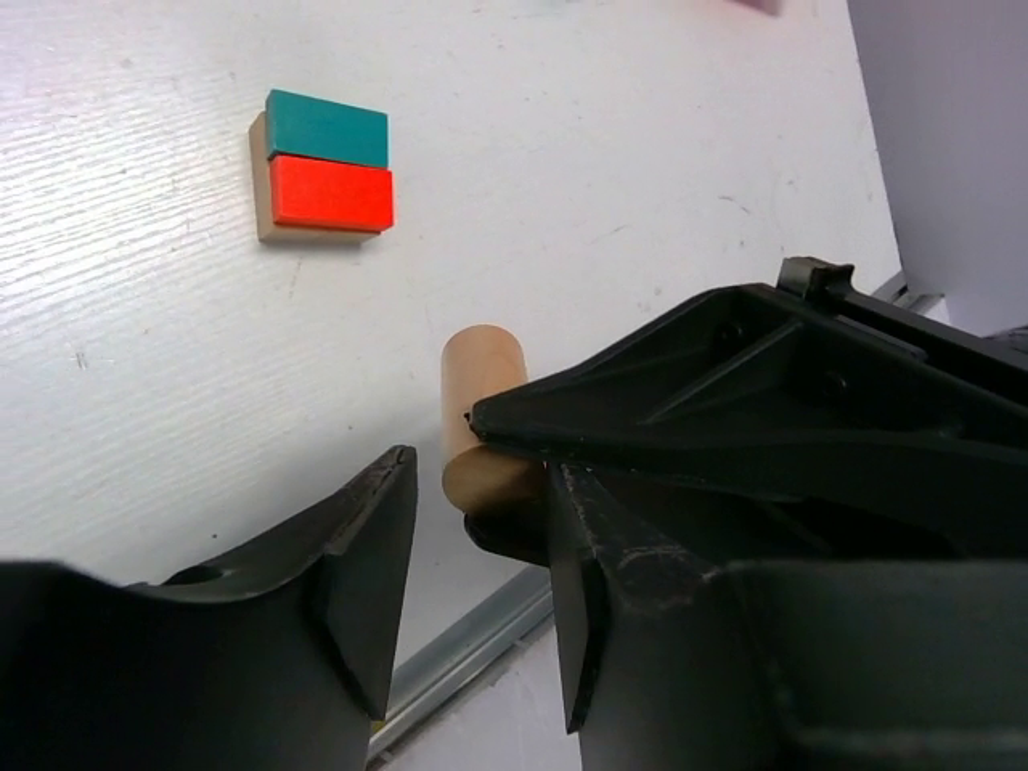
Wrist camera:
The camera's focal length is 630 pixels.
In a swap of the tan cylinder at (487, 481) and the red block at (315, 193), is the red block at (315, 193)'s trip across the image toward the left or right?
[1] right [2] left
1
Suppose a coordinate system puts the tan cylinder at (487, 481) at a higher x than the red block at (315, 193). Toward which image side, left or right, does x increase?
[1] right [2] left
1
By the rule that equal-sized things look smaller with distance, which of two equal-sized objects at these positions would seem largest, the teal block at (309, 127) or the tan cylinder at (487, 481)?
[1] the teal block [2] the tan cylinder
2
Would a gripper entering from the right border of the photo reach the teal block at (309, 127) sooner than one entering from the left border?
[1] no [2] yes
1
